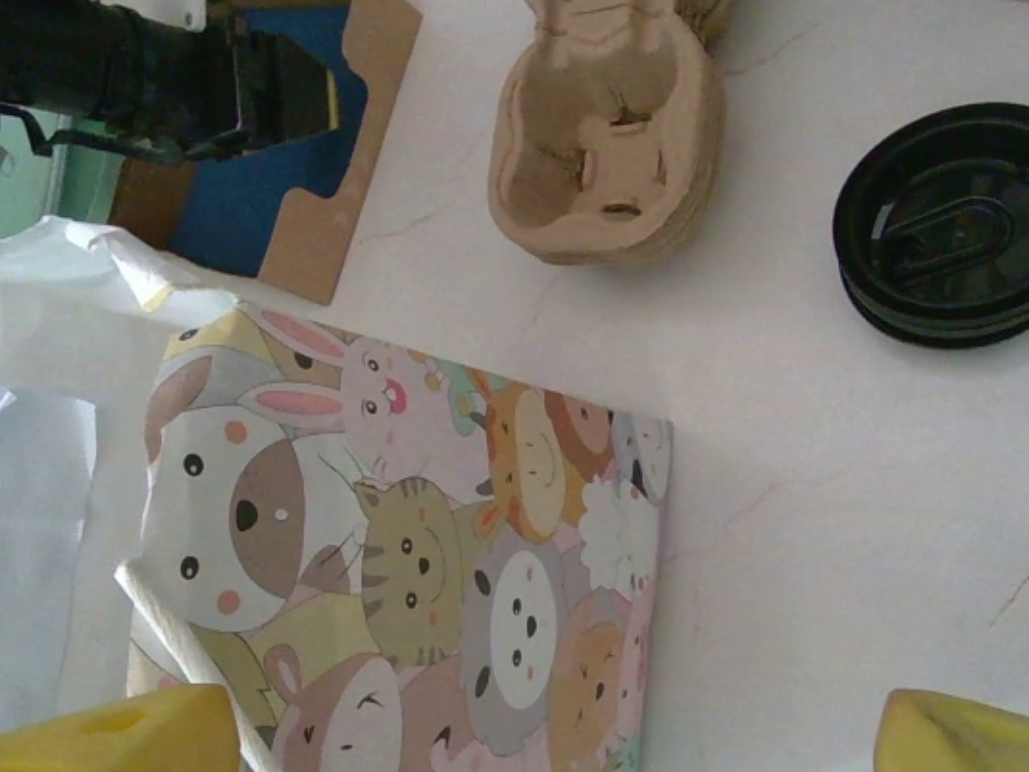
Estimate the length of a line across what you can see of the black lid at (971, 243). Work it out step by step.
Actual span ≈ 9.1 cm
Opposite edges: (971, 106), (971, 345)
Span in the image = 345 − 106 = 239 px
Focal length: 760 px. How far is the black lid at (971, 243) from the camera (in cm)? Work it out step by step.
Depth = focal length × actual span ÷ span in the image = 760 × 9.1 ÷ 239 = 28.9 cm
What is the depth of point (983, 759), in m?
0.073
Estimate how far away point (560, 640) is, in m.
0.270
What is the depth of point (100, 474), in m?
0.253
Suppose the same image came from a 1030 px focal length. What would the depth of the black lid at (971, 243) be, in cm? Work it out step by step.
Depth = focal length × actual span ÷ span in the image = 1030 × 9.1 ÷ 239 = 39.2 cm
